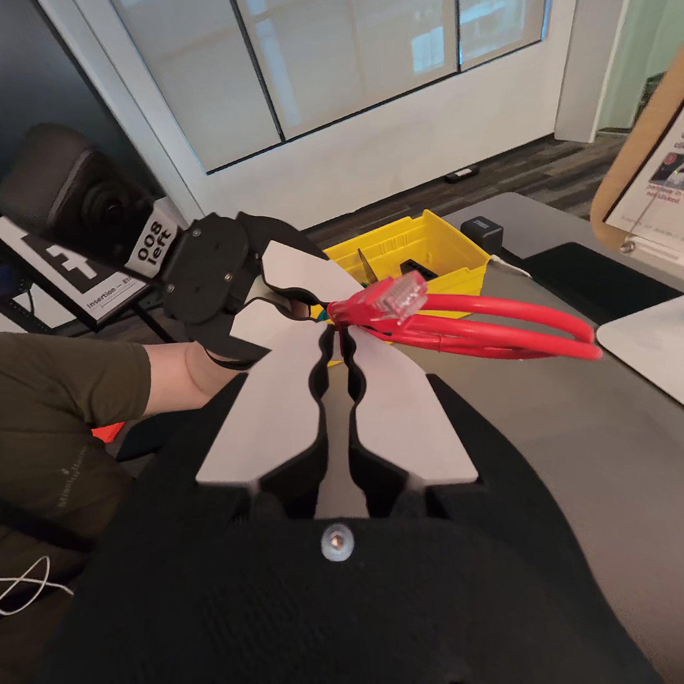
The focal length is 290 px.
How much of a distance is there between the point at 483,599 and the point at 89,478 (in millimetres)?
458

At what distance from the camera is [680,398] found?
0.964 feet

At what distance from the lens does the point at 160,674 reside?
1.47 inches

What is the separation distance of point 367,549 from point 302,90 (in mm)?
2992

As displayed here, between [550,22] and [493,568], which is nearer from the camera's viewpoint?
[493,568]

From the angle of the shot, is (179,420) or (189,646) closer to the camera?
(189,646)

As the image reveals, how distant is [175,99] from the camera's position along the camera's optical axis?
6.976 feet

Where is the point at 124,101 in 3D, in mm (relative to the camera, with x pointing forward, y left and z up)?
(1979, 1503, 1660)

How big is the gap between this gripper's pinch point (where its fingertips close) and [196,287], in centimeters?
10.1

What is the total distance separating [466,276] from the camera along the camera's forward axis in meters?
0.400

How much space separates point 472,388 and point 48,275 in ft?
3.008

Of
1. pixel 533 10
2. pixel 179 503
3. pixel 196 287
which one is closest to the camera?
pixel 179 503

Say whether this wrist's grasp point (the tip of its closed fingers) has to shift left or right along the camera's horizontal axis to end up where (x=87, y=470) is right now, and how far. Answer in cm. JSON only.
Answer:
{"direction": "left", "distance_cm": 30.3}

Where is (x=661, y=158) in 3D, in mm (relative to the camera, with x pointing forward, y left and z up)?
(259, -288, 166)

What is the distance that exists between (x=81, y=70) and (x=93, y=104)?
3.38 inches

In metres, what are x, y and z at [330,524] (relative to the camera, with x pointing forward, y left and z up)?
(0.053, 0.002, -0.034)

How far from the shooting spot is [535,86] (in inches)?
98.19

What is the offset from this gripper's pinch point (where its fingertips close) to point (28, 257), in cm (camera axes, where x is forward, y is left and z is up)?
(48.4, 68.5, 17.9)

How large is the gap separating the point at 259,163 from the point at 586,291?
2682 mm

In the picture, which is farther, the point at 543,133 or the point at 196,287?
the point at 543,133

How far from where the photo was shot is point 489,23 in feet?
7.300

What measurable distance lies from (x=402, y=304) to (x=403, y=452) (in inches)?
1.60

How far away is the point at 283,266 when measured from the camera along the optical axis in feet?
0.566

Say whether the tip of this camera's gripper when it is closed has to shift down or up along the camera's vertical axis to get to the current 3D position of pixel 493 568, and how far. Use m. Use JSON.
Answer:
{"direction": "down", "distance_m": 0.044}

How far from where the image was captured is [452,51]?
2.285 meters

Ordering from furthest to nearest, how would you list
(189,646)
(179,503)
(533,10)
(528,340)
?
1. (533,10)
2. (528,340)
3. (179,503)
4. (189,646)

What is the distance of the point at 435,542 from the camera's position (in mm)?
50
